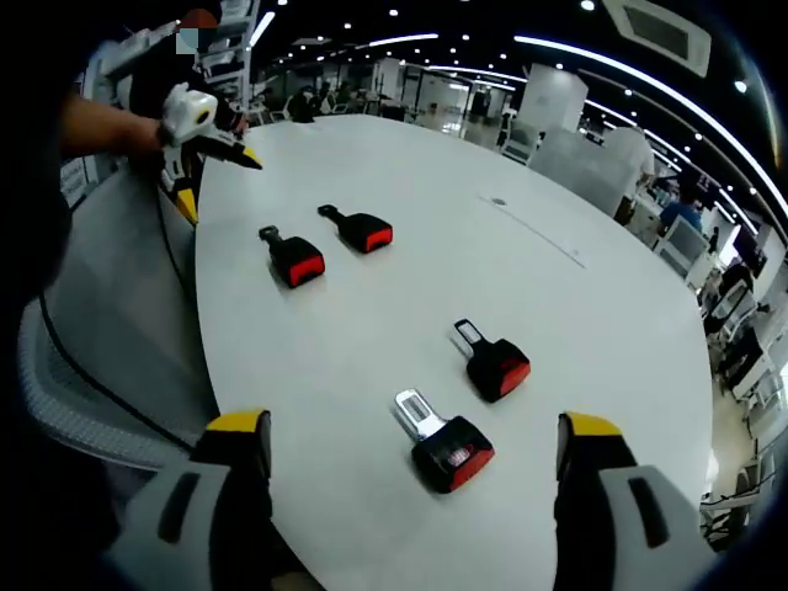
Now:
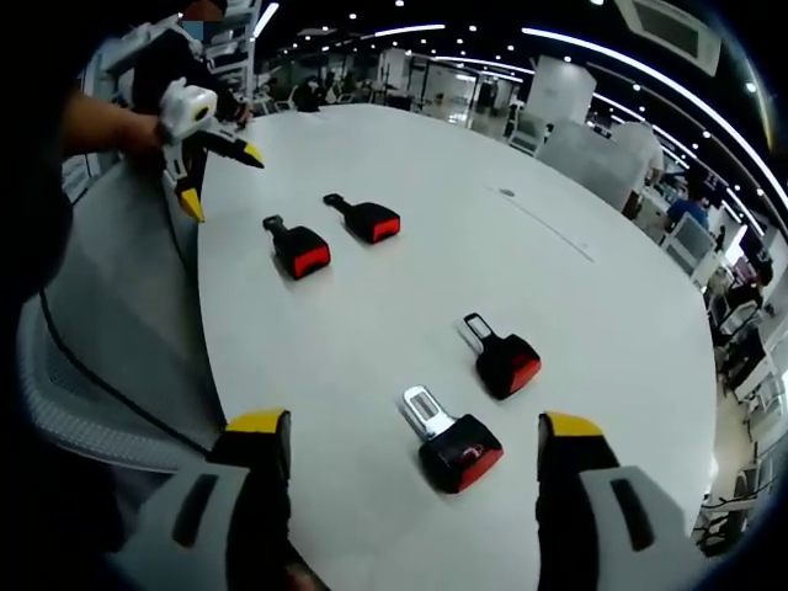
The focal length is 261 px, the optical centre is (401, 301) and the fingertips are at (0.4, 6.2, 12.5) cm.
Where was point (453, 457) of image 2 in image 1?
[444, 457]
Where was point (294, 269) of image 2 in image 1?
[290, 277]
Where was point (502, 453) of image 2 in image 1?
[493, 454]
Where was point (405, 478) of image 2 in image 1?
[399, 480]
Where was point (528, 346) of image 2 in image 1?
[518, 350]
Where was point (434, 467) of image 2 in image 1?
[426, 468]
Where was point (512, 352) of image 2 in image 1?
[502, 356]
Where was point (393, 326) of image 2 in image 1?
[385, 333]
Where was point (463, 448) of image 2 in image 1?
[454, 449]
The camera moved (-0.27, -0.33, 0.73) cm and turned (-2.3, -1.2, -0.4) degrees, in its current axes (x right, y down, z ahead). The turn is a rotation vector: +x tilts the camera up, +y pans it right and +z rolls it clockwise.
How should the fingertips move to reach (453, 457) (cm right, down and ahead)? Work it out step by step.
Match in image 1: (444, 457)
Lens distortion: large, but it has little effect on this depth
With the camera's turn undone = (444, 457) rotated by (2.3, 1.2, 0.4) degrees = (448, 444)
Shift in y = 444 − 457 = -13 px
Pixels from centre = 444 − 301 = 143 px
Depth = (focal length × move down − pixels from centre × move ahead) / shift = (261 × (-0.33) − 143 × 0.73) / (-13) = (-86.13 − 104.39) / (-13) = -190.52 / (-13) = 14.7 cm
Right of the camera ≈ 3.3 cm
Down from the camera ≈ 10.3 cm
Offset = (right, down, depth) − fingertips = (3.3, 10.3, 14.7) − (0.4, 6.2, 12.5) = (2.9, 4.1, 2.2) cm
Between the fingers? no
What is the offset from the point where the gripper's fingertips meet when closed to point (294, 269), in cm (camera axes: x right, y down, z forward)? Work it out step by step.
Match in image 1: (290, 277)
Lens distortion: small
With the camera's turn undone = (290, 277) rotated by (2.3, 1.2, 0.4) degrees = (296, 266)
Shift in y = 266 − 269 = -3 px, too small to triangulate
Depth by eye ≈ 25.9 cm
Right of the camera ≈ -11.3 cm
Down from the camera ≈ -3.4 cm
Offset = (right, down, depth) − fingertips = (-11.3, -3.4, 25.9) − (0.4, 6.2, 12.5) = (-11.7, -9.6, 13.4) cm
Between the fingers? no
